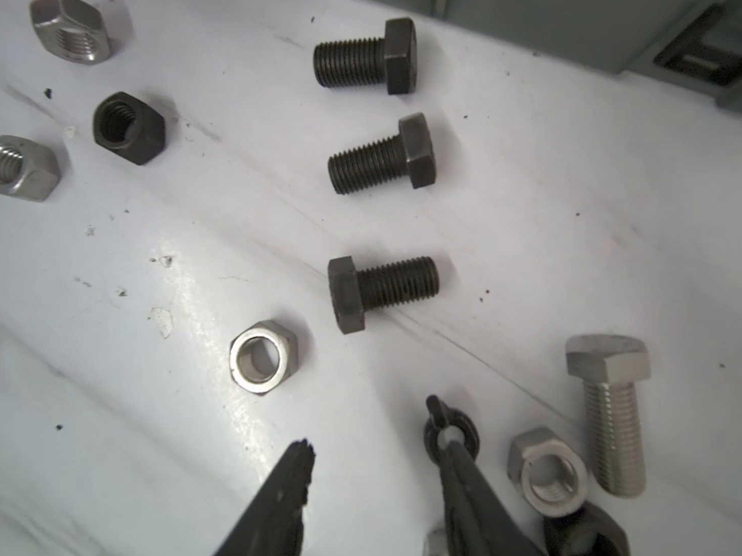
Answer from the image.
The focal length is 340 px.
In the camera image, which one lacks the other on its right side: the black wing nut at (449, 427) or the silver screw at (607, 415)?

the silver screw

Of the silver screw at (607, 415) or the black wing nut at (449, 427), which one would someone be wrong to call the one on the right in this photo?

the black wing nut

